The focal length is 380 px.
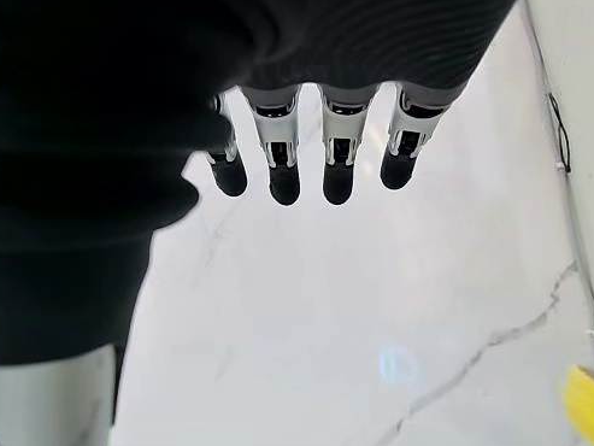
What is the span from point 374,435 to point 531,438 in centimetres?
21.7

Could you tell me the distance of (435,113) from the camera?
0.418 ft

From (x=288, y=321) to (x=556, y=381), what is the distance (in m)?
0.400

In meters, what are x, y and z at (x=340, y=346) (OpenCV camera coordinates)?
(0.071, 0.203, 0.603)

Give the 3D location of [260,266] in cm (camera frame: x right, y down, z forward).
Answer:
(-6.6, 8.1, 68.9)

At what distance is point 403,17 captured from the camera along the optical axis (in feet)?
0.233

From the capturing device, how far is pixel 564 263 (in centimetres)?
48.9

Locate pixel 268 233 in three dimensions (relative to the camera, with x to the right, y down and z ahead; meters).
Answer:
(-0.053, 0.020, 0.694)

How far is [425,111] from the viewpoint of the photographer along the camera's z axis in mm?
123

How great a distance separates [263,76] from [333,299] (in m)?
0.562

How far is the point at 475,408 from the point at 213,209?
56.3 cm

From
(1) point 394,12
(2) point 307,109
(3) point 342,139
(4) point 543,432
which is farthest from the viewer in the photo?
(2) point 307,109

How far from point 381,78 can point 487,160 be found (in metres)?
0.533

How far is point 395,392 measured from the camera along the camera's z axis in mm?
554

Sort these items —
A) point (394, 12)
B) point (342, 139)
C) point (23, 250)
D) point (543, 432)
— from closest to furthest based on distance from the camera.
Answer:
point (23, 250) < point (394, 12) < point (342, 139) < point (543, 432)

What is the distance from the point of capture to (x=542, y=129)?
0.529m

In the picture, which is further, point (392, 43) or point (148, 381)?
point (148, 381)

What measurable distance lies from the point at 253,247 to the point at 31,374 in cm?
65.1

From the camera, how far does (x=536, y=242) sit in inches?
19.96

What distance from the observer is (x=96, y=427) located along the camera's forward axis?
0.063 metres

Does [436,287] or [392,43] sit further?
[436,287]

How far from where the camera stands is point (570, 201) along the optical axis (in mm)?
498

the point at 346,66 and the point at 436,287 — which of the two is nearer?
the point at 346,66
